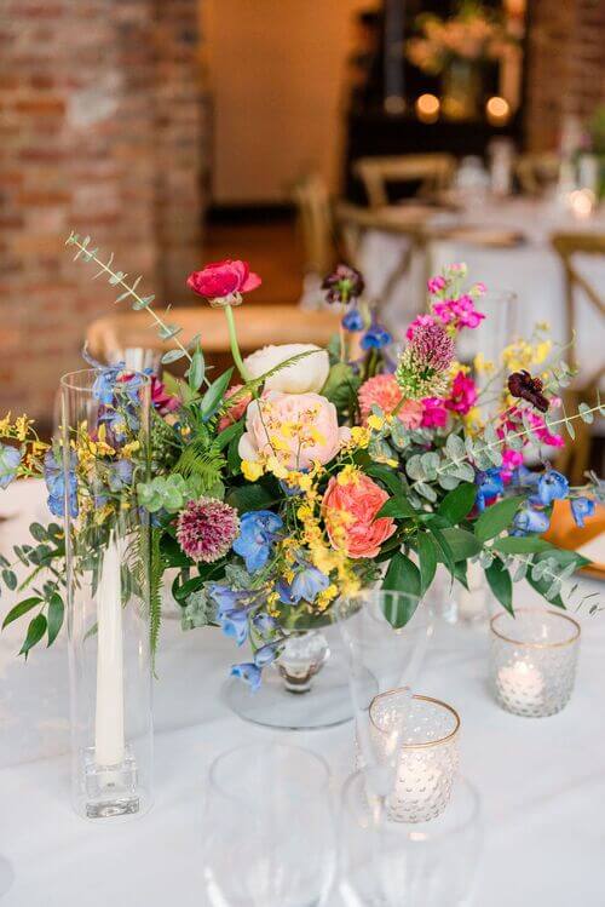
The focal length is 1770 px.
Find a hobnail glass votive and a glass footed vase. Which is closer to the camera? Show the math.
Hobnail glass votive: pixel (419, 753), depth ≈ 131.4 cm
Glass footed vase: pixel (299, 686), depth ≈ 152.9 cm
Compare the depths: 131.4 < 152.9
Closer to the camera: hobnail glass votive
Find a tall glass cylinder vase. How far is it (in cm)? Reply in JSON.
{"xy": [108, 590], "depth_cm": 129.9}
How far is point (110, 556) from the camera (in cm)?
128.8
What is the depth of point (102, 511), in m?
1.264
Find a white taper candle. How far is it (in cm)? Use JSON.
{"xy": [109, 661], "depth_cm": 132.3}
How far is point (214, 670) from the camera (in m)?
1.582
